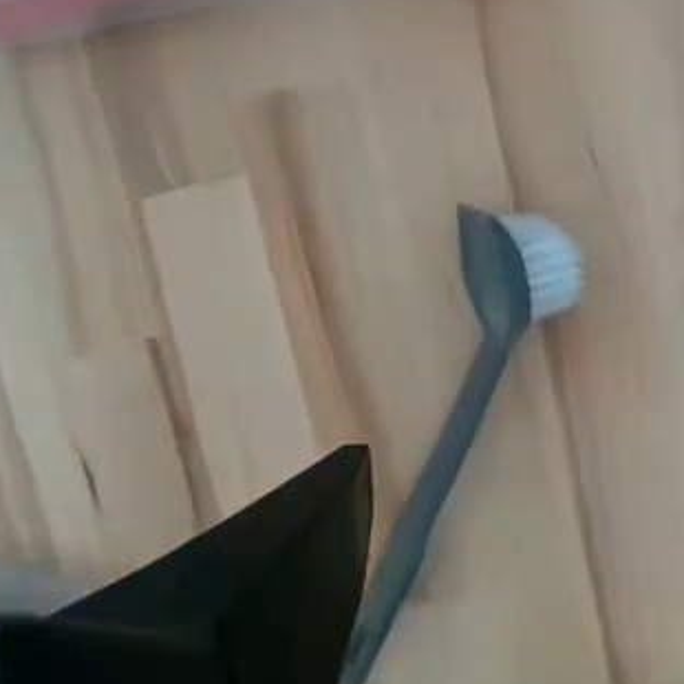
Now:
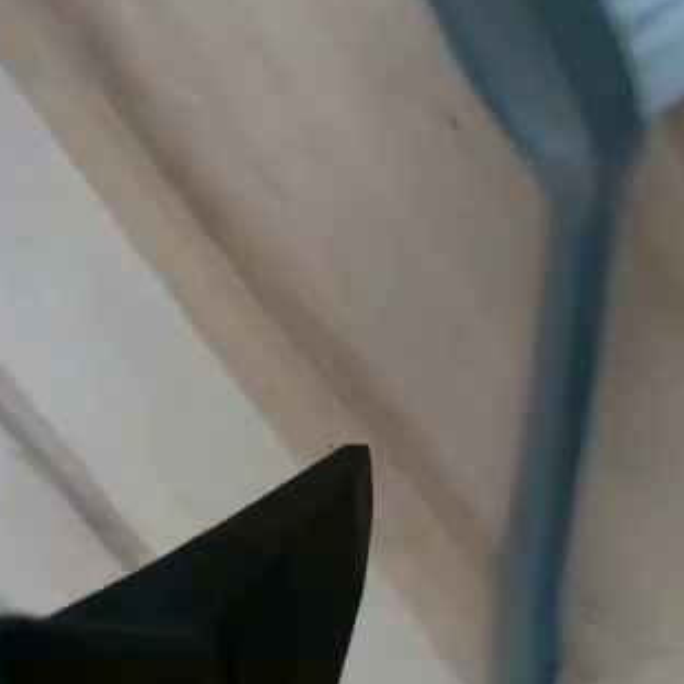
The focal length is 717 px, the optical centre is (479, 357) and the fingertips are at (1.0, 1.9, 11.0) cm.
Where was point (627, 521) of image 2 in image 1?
[472, 505]
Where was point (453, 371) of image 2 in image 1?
[411, 398]
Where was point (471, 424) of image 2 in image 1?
[410, 426]
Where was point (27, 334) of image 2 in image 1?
[197, 320]
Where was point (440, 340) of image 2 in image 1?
[410, 382]
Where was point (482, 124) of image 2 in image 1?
[463, 299]
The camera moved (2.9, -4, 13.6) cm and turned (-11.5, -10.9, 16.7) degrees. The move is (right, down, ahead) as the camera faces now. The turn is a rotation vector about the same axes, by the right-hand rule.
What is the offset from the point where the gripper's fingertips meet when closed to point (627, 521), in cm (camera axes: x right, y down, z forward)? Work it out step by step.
Match in image 1: (472, 505)
Lens distortion: small
Corrected for the turn = (472, 505) rotated by (11.5, 10.9, -16.7) degrees = (629, 338)
Parallax in y = 338 − 521 = -183 px
Pixels from centre = 338 − 357 = -19 px
Depth = (focal length × move down − pixels from centre × move ahead) ÷ parallax = (717 × (-4) − (-19) × 13.6) ÷ (-183) = (-2868 − (-258.4)) ÷ (-183) = -2609.6 ÷ (-183) = 14.3 cm
Right of the camera = (x − centre x) × depth ÷ focal length = (627 − 479) × 14.3 ÷ 717 = 3.0 cm
Down from the camera = (y − centre y) × depth ÷ focal length = (521 − 357) × 14.3 ÷ 717 = 3.3 cm
Offset = (right, down, depth) − fingertips = (3.0, 3.3, 14.3) − (1.0, 1.9, 11.0) = (2.0, 1.4, 3.3) cm
Between the fingers? no
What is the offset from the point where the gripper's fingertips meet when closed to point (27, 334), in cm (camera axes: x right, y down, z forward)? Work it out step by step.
Match in image 1: (197, 320)
Lens distortion: small
Corrected for the turn = (197, 320) rotated by (11.5, 10.9, -16.7) degrees = (321, 242)
Parallax in x = 321 − 27 = 294 px
Pixels from centre = 321 − 479 = -158 px
Depth = (focal length × move right − pixels from centre × move ahead) ÷ parallax = (717 × 2.9 − (-158) × 13.6) ÷ 294 = (2079.3 − (-2148.8)) ÷ 294 = 4228.1 ÷ 294 = 14.4 cm
Right of the camera = (x − centre x) × depth ÷ focal length = (27 − 479) × 14.4 ÷ 717 = -9.1 cm
Down from the camera = (y − centre y) × depth ÷ focal length = (334 − 357) × 14.4 ÷ 717 = -0.5 cm
Offset = (right, down, depth) − fingertips = (-9.1, -0.5, 14.4) − (1.0, 1.9, 11.0) = (-10.1, -2.4, 3.4) cm
Between the fingers? no
